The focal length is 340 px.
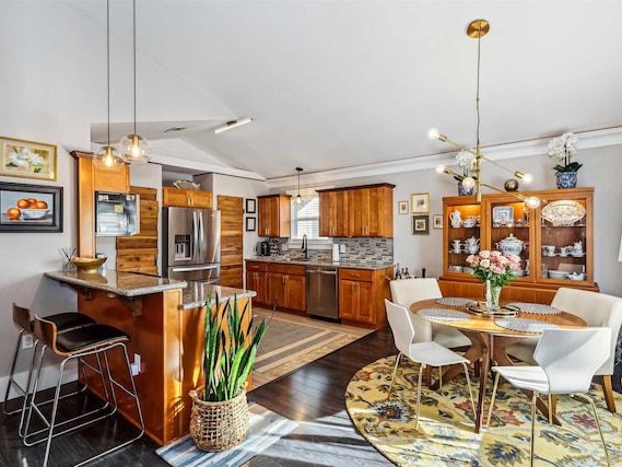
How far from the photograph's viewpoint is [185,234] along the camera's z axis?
17.3 feet

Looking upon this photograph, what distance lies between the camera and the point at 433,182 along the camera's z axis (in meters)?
4.78

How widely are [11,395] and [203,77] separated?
3.54 meters

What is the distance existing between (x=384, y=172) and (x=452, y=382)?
3.18m

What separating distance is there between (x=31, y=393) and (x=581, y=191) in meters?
5.45

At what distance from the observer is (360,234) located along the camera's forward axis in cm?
523

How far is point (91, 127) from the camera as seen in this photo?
138 inches

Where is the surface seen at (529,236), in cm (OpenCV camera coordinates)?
(244, 4, 377)

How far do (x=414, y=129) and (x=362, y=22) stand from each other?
165 centimetres

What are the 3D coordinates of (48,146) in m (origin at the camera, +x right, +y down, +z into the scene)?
(-2.33, -0.78, 3.08)

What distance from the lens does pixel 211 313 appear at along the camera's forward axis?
2.28 m

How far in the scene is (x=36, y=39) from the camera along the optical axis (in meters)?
3.07

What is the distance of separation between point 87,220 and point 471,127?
415cm

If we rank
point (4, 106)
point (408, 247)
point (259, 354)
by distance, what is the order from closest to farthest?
point (4, 106) → point (259, 354) → point (408, 247)

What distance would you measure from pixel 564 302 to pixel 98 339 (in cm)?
374

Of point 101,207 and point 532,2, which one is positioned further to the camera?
point 101,207

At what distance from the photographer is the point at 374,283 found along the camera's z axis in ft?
15.4

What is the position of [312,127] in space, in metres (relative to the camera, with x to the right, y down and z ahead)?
(0.02, -1.41, 4.55)

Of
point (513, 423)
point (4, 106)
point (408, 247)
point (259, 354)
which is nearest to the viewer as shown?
point (513, 423)

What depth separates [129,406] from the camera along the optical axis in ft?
8.23

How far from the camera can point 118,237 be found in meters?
4.54

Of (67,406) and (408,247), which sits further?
(408,247)

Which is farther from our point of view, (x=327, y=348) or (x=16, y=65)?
(x=327, y=348)
